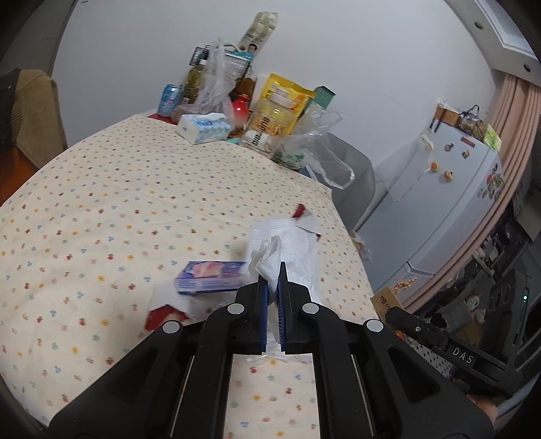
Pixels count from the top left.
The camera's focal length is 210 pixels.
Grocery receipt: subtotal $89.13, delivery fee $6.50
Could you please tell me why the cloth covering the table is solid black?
The cloth isn't black; it is a pale cream colour with a small floral pattern.

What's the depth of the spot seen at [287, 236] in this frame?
245 mm

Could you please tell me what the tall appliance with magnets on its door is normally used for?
It is normally used to keep food and drinks cold.

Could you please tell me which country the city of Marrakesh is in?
Morocco

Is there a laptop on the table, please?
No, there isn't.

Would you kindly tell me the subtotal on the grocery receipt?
The subtotal is $89.13.

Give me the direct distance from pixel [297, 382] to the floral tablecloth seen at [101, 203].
344 mm

